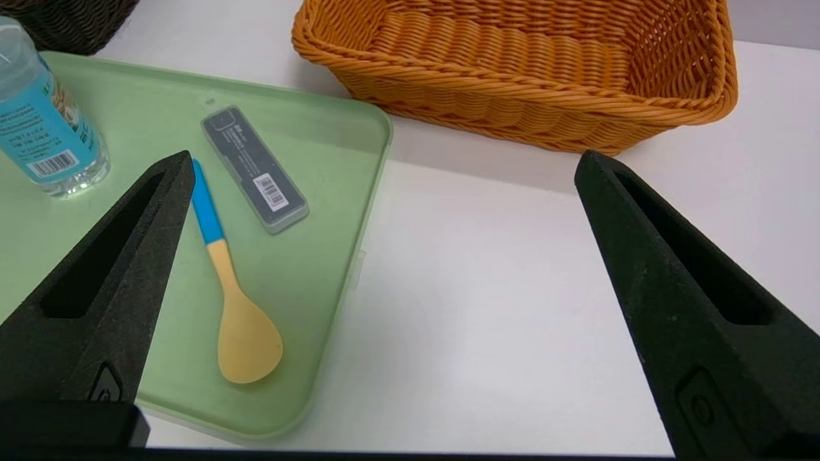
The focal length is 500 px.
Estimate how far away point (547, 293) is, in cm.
32.9
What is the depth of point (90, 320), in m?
0.071
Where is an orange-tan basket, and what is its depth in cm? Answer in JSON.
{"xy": [532, 36], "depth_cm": 45.5}
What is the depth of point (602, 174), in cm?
10.5
